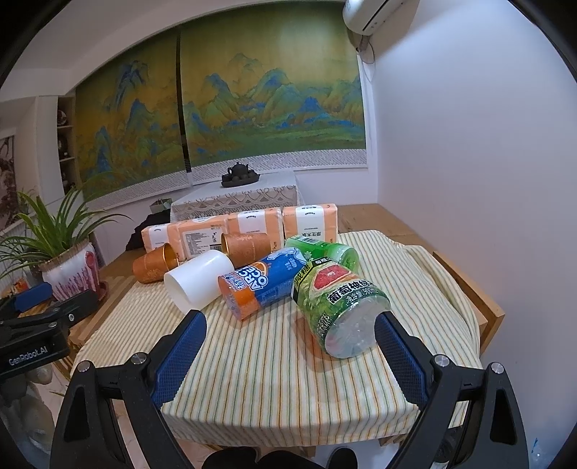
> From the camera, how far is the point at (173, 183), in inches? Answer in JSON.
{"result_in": 67.1}
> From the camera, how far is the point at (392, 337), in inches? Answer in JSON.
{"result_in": 3.5}
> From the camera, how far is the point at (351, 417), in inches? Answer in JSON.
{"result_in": 6.2}
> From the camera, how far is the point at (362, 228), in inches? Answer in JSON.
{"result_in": 52.8}
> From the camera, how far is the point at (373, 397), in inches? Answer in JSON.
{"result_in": 6.7}
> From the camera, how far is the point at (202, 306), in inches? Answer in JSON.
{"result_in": 11.9}
